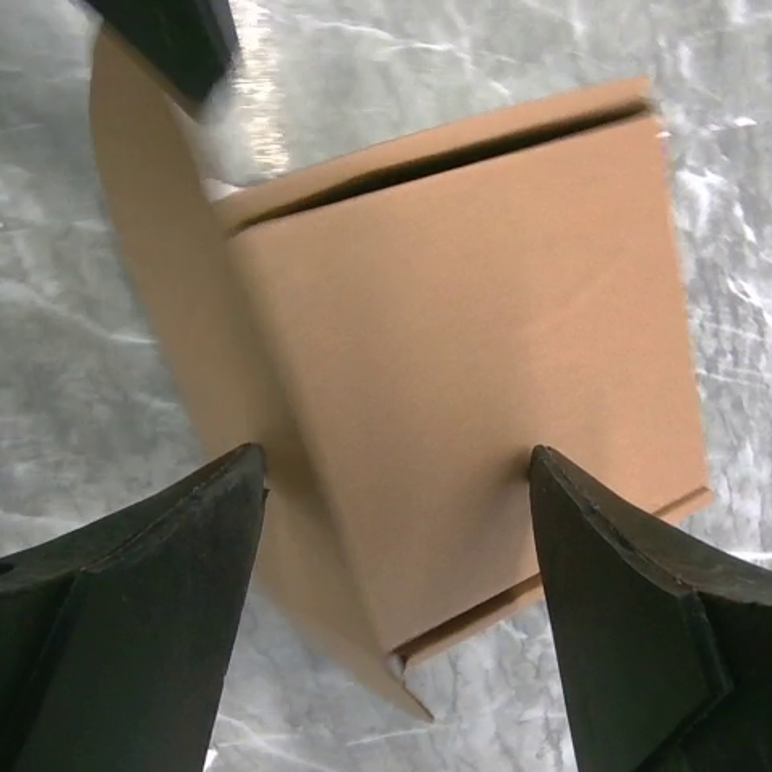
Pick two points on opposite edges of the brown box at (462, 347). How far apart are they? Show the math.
Physical size ~ 13.6 cm
Endpoints: (179, 385), (684, 318)
Apparent size = sqrt((684 - 179)**2 + (385 - 318)**2) = 509 px
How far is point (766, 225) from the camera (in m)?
0.246
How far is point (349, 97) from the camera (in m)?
0.181
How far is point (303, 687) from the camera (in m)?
0.213
